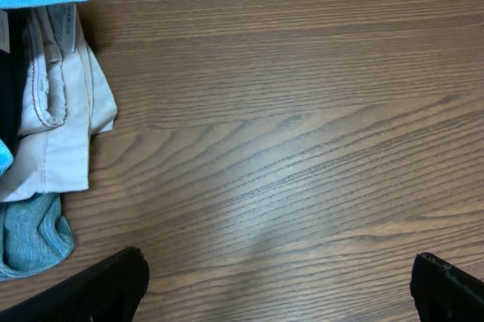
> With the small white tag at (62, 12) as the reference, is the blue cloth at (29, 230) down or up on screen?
down
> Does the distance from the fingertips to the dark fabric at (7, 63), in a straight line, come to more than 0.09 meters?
yes
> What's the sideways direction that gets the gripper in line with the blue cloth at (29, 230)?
left
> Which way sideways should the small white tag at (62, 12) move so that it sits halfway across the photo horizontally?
right
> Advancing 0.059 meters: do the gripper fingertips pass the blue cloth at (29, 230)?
no
